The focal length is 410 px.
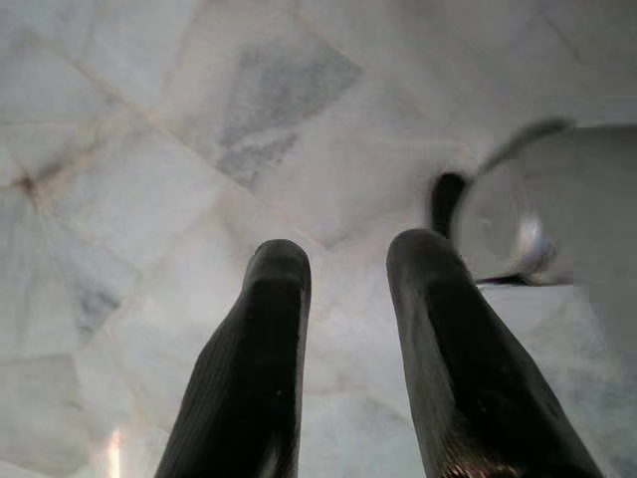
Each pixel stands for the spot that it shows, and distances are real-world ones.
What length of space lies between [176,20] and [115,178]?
0.262 meters

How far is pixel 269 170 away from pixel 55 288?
44.0cm

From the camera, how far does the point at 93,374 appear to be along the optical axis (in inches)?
28.20

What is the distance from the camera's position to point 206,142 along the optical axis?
0.614m

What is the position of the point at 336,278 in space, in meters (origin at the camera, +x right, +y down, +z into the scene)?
(0.026, 0.062, 0.619)

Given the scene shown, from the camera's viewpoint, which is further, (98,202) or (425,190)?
(98,202)

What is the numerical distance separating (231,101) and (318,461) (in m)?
0.603

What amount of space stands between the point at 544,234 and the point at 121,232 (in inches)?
24.98

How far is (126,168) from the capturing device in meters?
0.638

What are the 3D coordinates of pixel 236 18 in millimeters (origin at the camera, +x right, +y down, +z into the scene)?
(-122, -320, 579)

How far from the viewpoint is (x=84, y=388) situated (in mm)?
726

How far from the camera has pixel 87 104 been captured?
631mm

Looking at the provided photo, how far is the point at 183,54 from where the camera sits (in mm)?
597

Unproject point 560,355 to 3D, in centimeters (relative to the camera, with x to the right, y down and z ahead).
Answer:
(36.1, 17.6, 59.4)

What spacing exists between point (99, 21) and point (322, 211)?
0.452 meters

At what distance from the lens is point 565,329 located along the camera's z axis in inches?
23.07

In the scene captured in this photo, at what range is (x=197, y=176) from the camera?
0.624 metres

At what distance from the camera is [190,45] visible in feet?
1.949

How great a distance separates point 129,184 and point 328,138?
33.0 centimetres

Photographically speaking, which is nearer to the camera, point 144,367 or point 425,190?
point 425,190
